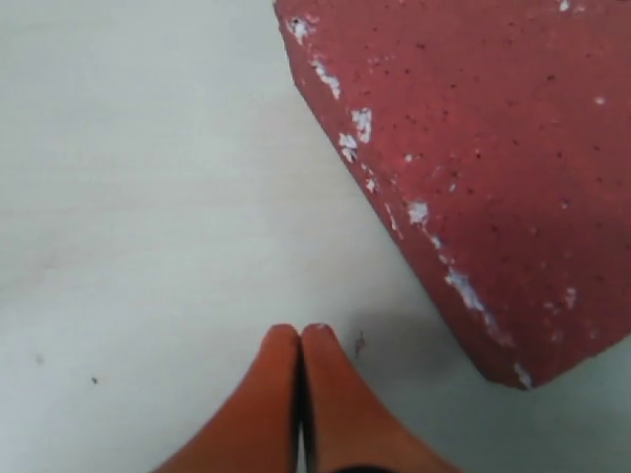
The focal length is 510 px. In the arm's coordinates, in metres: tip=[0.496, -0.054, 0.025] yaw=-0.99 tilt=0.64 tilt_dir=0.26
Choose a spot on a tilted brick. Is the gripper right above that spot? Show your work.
Tilted brick: at (484, 157)
Where the gripper would land: (266, 364)
Offset right in the picture ≈ 0.040 m
Offset up in the picture ≈ 0.048 m
Picture right, in the arm's axes = (cos(yaw), sin(yaw)) = (cos(-0.99), sin(-0.99)) = (0.549, -0.836)
Picture up, in the arm's axes = (-sin(yaw), cos(yaw)) = (0.836, 0.549)
Move = offset right × picture right + offset up × picture up = 0.040 × (0.549, -0.836) + 0.048 × (0.836, 0.549) = (0.062, -0.007) m
Goal = tip + move = (0.496, -0.054) + (0.062, -0.007) = (0.558, -0.061) m
Distance to move = √(0.062² + (-0.007)²) = 0.062 m
Lined up (within 0.02 m)? 0.062 ≥ 0.02, so no
